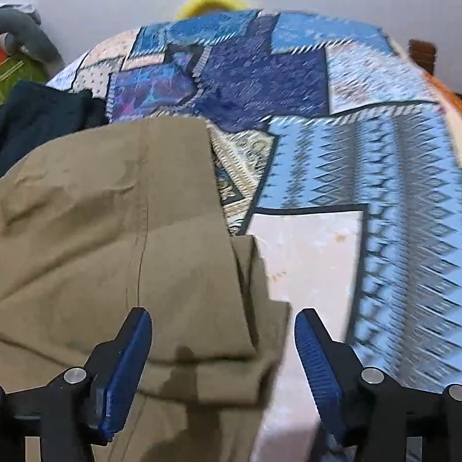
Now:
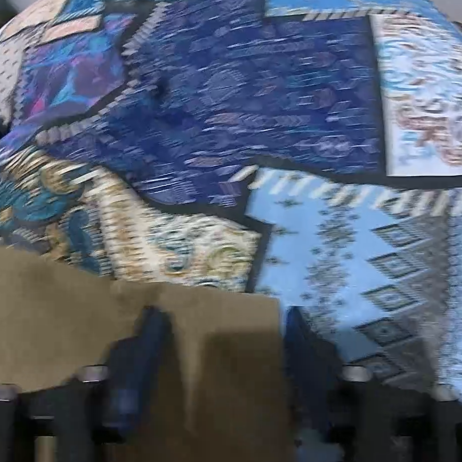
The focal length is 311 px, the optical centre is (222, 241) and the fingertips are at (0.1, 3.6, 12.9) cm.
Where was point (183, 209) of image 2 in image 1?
[239, 131]
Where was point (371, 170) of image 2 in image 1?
[322, 113]
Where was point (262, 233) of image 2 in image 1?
[275, 137]
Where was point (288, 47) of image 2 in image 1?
[283, 69]
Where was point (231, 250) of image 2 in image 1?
[262, 141]
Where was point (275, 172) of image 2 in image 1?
[280, 117]
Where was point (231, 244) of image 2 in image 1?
[262, 139]
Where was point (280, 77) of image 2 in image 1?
[280, 84]
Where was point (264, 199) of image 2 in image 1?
[275, 126]
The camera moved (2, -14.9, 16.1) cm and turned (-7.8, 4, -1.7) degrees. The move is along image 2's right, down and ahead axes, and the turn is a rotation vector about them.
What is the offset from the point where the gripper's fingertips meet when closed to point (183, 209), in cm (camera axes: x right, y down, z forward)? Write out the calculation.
Match in image 1: (239, 131)
Lens distortion: too large to triangulate
Depth ≈ 15.3 cm
Right of the camera = (x - centre x) · depth / focal length = (183 - 222) · 15.3 / 311 = -1.9 cm
Down from the camera = (y - centre y) · depth / focal length = (209 - 241) · 15.3 / 311 = -1.6 cm
From the fingertips = (right, down, depth) - fingertips = (-1.9, -1.6, 15.3) - (0.1, 3.6, 12.9) = (-2.0, -5.2, 2.4) cm
Between the fingers? no
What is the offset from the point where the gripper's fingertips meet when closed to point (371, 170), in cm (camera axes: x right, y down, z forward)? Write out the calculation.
Match in image 1: (322, 113)
Lens distortion: too large to triangulate
Depth ≈ 14.2 cm
Right of the camera ≈ 7.6 cm
Down from the camera ≈ -3.6 cm
From the fingertips = (right, down, depth) - fingertips = (7.6, -3.6, 14.2) - (0.1, 3.6, 12.9) = (7.5, -7.2, 1.3) cm
Between the fingers? no
